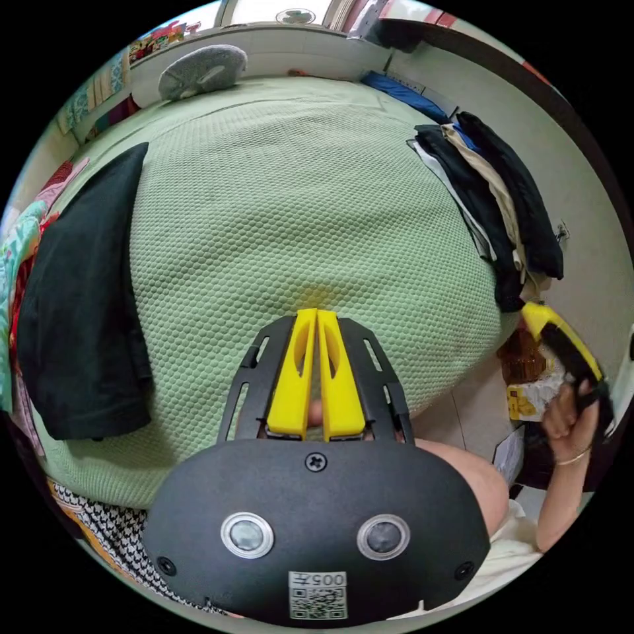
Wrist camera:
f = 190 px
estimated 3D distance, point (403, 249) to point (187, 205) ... 0.227 meters.
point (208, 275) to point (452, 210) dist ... 0.325 meters.
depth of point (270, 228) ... 0.150 meters.
